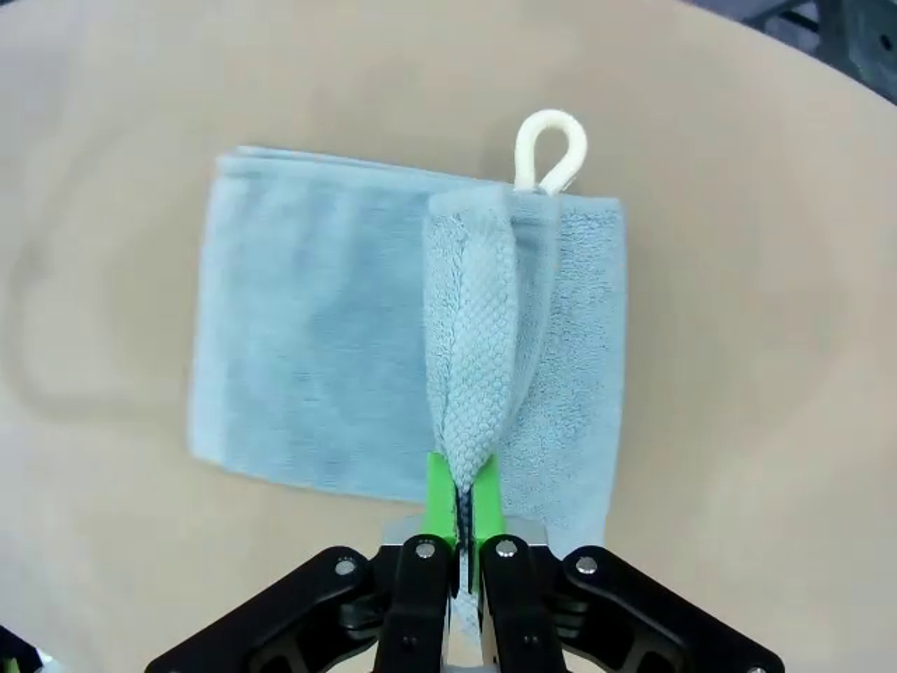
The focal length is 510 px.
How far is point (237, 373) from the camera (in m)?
0.260
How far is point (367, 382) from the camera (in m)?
0.257
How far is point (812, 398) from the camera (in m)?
0.250
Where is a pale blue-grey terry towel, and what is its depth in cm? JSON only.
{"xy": [313, 361], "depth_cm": 25.6}
